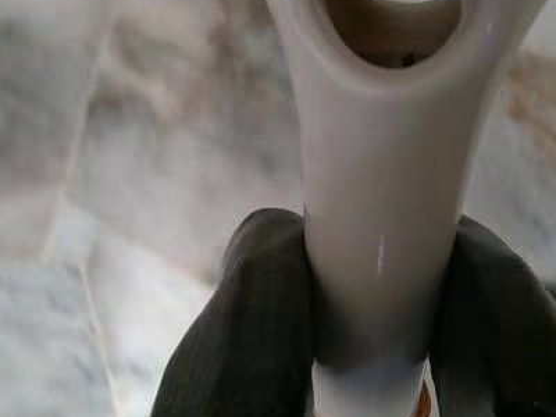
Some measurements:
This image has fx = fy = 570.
distance from the point at (149, 104) to the point at (545, 250) (millimetres)? Just the number. 465
How far from the point at (206, 263) is the cream broom handle @ (385, 118) (millimetres)? Just the number. 586
which is deeper the point at (420, 146) or the point at (206, 263) point at (206, 263)
The point at (161, 281) to the point at (552, 72), how far (millimetres)? Just the number. 488
Find the distance between the cream broom handle @ (385, 118) and the camera. Report lengths in millimetres. Just the number. 59
